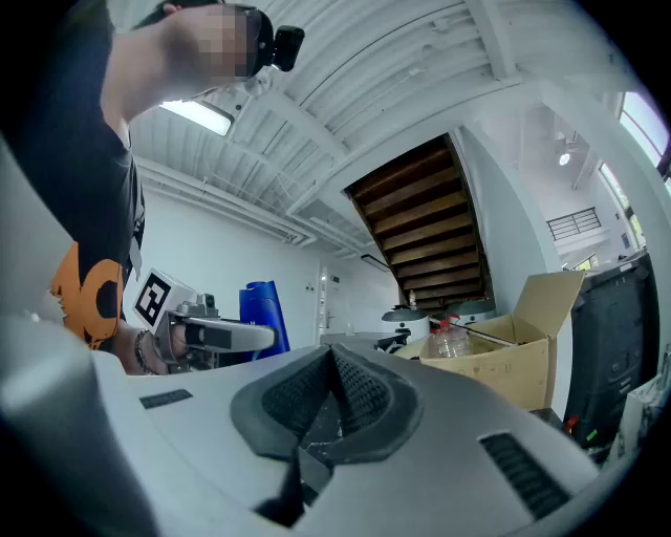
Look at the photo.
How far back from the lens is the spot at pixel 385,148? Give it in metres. approximately 1.20 m
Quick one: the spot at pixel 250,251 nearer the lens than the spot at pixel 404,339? nope
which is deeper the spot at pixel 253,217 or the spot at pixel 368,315 the spot at pixel 368,315
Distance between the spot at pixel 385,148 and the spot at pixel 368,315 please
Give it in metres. approximately 3.62 m
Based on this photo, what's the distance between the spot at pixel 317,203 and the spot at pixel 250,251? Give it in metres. approximately 1.24 m
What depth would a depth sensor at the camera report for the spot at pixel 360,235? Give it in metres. approximately 3.13 m
